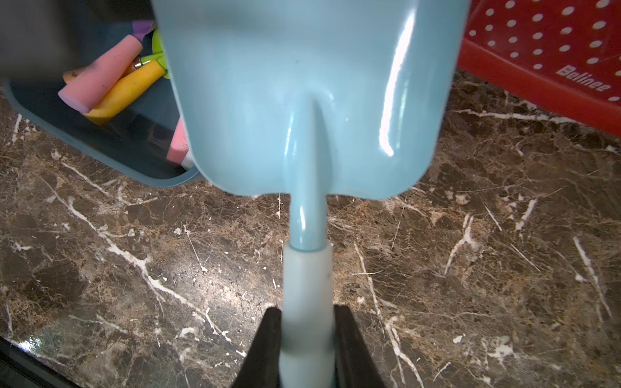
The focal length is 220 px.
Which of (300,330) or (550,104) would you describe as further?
(550,104)

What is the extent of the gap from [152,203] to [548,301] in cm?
48.2

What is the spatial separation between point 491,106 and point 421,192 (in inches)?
4.94

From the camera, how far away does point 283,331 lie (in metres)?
0.076

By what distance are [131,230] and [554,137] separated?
525mm

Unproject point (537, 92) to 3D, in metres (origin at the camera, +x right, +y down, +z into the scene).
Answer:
(0.239, -0.100, 0.235)

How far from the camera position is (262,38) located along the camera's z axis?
62 mm

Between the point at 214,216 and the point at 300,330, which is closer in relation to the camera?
the point at 300,330

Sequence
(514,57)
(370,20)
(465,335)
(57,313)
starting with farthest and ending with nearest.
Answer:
(57,313), (465,335), (514,57), (370,20)

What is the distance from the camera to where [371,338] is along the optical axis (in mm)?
257

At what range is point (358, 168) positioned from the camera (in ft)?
0.240

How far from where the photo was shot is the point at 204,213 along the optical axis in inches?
10.97

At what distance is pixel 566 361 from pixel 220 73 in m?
0.406

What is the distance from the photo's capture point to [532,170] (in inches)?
10.08

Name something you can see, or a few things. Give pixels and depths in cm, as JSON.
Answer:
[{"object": "blade", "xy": [308, 99], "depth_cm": 6.8}]

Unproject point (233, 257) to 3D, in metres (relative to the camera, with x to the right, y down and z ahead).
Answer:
(-0.096, 0.074, 0.273)

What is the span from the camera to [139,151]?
10.64 inches

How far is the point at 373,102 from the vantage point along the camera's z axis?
6.7cm
